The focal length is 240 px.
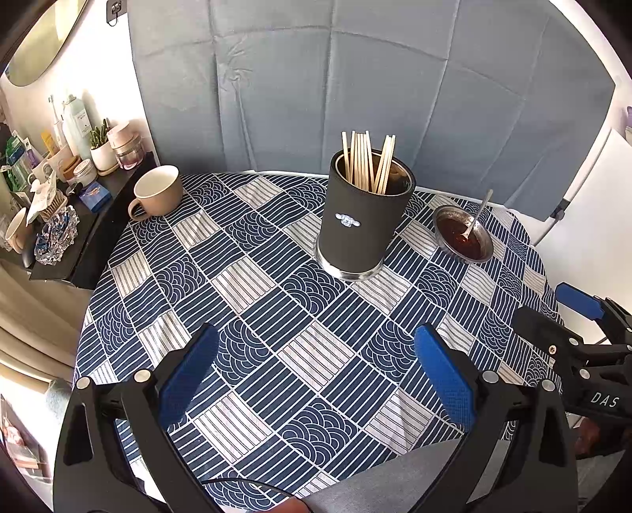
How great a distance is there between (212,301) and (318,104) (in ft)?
1.22

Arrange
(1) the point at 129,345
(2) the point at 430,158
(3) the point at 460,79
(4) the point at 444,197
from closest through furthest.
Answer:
(1) the point at 129,345 → (3) the point at 460,79 → (2) the point at 430,158 → (4) the point at 444,197

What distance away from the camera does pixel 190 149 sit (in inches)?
17.29

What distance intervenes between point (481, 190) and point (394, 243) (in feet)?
1.09

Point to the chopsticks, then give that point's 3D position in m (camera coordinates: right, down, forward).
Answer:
(367,161), at (0.072, -0.129, 0.307)

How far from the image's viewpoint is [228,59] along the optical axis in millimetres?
292

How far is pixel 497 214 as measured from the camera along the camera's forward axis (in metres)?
0.51

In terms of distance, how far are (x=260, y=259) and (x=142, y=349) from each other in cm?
23.3

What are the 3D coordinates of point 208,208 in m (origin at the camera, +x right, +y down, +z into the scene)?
(-0.203, -0.092, 0.428)

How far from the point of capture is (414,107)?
35.7 cm

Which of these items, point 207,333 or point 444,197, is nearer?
point 207,333

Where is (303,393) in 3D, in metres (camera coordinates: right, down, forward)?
(-0.013, 0.167, 0.265)

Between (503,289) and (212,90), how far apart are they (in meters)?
0.68

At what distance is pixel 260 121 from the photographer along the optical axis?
0.40 metres

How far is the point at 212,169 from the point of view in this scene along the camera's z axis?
486 millimetres

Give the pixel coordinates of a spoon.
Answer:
(478, 216)

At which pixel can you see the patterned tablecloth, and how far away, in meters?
(253, 283), 0.349 meters

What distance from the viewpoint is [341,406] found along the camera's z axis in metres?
0.26

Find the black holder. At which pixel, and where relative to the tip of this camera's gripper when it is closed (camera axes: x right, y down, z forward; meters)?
(362, 224), offset (0.055, -0.072, 0.149)

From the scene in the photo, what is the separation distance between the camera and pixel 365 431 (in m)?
0.24

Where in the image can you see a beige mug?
(156, 191)

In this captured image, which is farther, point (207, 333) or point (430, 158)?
point (430, 158)
